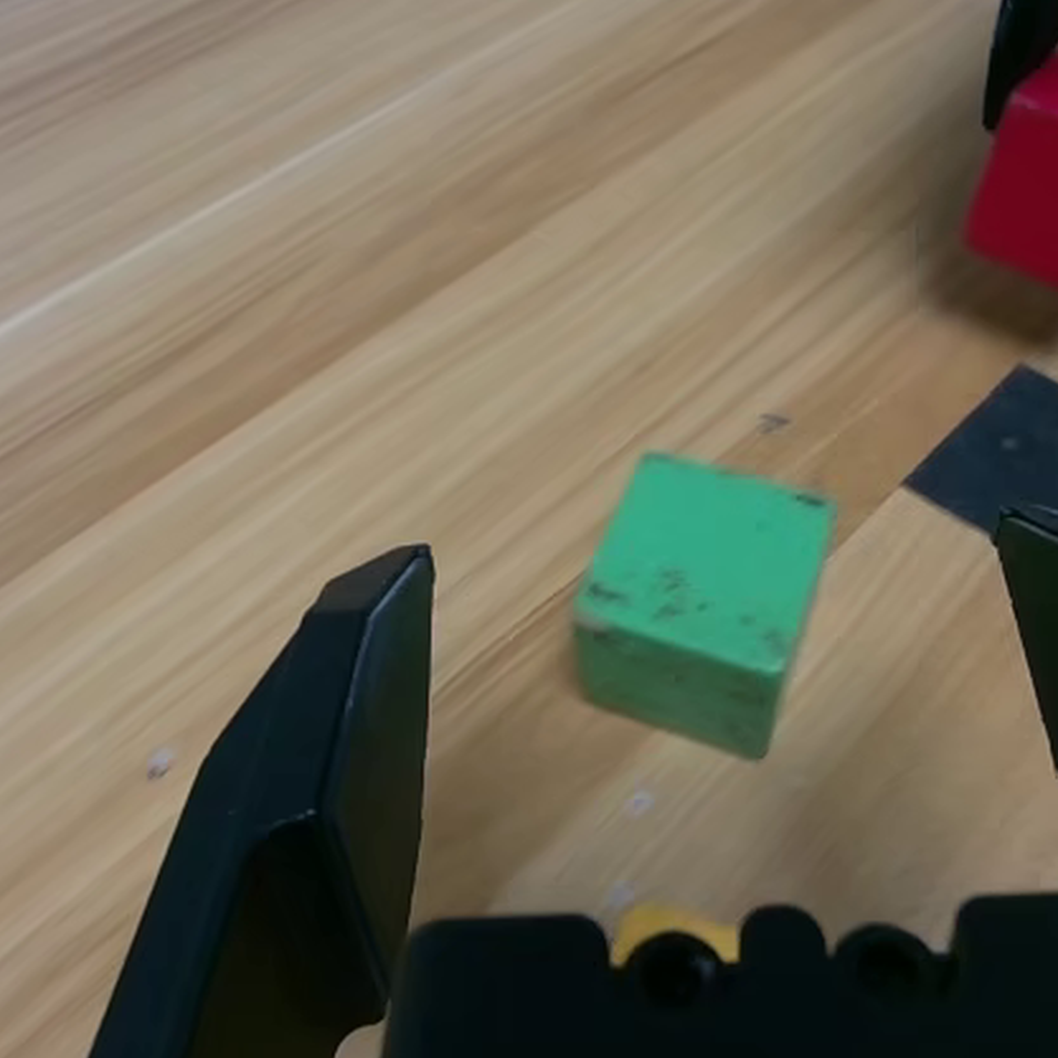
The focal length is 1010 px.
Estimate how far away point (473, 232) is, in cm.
29.5
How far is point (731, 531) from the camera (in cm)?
17.9
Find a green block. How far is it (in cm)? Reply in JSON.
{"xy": [704, 577], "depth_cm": 17.4}
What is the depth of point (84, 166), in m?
0.317
